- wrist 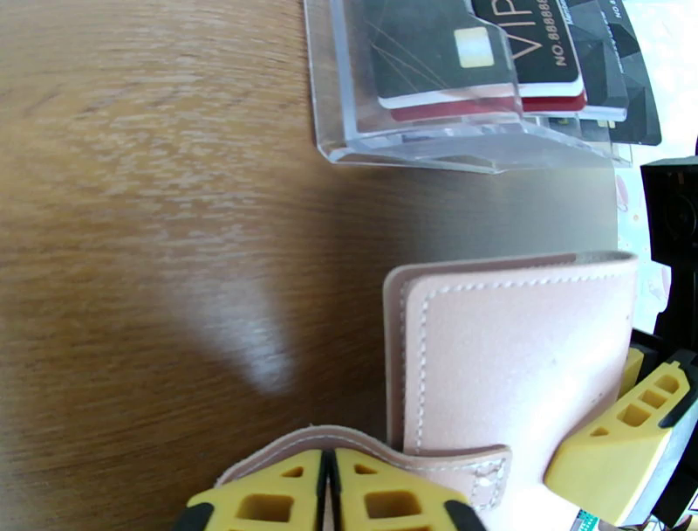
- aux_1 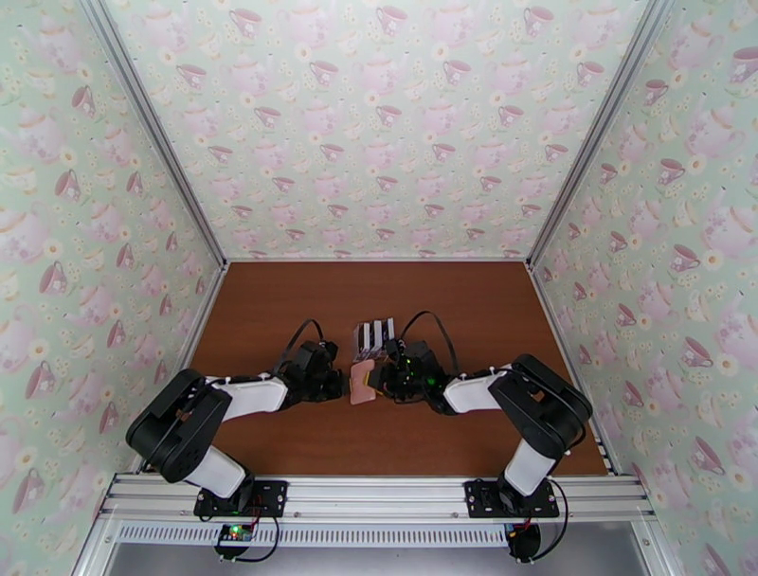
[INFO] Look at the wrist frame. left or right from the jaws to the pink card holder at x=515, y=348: right
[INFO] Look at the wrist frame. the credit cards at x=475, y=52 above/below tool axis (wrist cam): up: 98 mm
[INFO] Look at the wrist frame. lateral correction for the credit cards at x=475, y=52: right: 29 mm
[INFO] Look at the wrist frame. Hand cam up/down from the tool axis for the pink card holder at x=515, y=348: up
